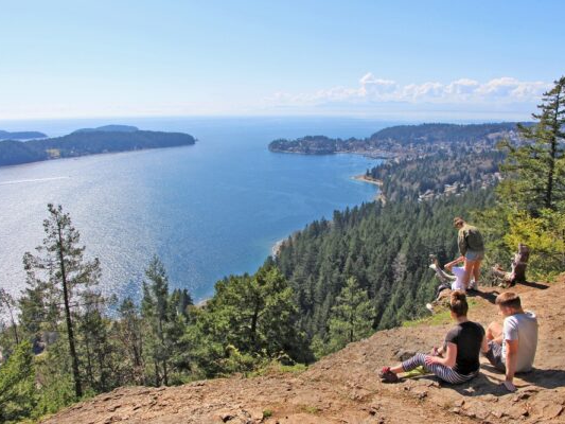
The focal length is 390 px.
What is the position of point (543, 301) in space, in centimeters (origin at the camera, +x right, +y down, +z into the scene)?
(774, 266, 1142)

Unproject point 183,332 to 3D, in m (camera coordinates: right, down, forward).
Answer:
(-8.54, 10.46, 34.32)

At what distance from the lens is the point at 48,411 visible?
17.3m

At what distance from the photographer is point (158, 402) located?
352 inches

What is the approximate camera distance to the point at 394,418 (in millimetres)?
6773

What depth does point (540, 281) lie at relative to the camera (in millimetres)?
13678

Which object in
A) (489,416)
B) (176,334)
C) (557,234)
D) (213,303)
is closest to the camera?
(489,416)

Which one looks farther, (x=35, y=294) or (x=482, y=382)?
(x=35, y=294)

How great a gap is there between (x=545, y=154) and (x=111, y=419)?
22932 millimetres

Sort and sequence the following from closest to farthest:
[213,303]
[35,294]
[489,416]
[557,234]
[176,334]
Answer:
[489,416] < [557,234] < [35,294] < [213,303] < [176,334]

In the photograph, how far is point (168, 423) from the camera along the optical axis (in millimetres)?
7600

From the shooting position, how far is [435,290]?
194 ft

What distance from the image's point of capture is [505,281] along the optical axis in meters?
13.8

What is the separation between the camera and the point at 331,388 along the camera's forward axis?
28.0 feet

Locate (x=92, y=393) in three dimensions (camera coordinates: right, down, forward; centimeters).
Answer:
(-1029, 988, 2160)

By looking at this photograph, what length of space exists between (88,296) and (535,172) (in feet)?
87.7

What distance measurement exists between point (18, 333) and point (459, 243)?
52.5 metres

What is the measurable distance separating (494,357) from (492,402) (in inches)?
49.5

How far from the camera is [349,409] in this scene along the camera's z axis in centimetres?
743

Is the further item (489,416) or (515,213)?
(515,213)

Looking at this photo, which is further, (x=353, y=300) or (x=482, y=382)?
(x=353, y=300)

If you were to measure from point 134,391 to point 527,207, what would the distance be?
73.3 feet

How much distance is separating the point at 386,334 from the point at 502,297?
5.15 m
